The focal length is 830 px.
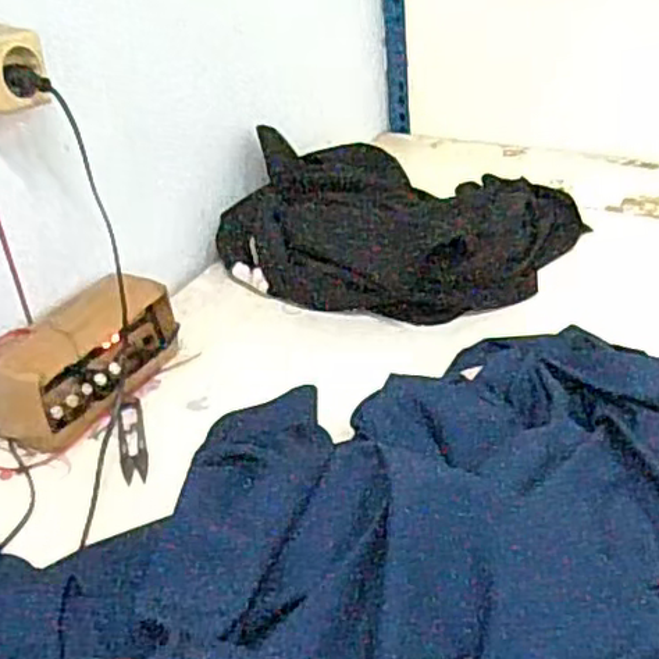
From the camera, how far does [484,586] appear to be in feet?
1.65

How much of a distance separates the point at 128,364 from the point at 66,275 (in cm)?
10.2

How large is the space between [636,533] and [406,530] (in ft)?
0.53

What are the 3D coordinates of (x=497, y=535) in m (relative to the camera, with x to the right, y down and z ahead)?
(0.110, 0.136, 0.531)

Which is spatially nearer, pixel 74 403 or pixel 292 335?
pixel 74 403

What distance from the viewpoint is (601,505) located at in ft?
1.83

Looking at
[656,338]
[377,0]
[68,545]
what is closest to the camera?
[68,545]

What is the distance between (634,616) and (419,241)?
1.708ft

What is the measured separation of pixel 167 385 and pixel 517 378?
13.22 inches

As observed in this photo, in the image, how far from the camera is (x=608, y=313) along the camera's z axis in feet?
2.85

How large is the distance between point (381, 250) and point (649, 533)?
464 millimetres

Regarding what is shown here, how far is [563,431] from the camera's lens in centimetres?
60.7

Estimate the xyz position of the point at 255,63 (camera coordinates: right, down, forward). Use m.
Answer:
(-0.088, -0.323, 1.040)

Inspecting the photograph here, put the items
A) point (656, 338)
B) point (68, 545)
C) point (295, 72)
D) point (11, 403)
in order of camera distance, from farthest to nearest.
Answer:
point (295, 72) > point (656, 338) > point (11, 403) > point (68, 545)

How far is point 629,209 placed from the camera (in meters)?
1.05

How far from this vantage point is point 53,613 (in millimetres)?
533

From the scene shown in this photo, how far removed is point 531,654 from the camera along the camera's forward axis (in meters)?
0.47

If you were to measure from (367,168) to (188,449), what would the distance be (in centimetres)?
44.2

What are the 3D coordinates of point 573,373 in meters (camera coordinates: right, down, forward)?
(0.205, 0.037, 0.682)

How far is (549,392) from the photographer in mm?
645

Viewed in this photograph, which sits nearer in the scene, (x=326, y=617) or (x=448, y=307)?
(x=326, y=617)

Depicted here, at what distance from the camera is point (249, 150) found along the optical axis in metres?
1.03

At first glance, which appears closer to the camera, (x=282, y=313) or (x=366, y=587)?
(x=366, y=587)
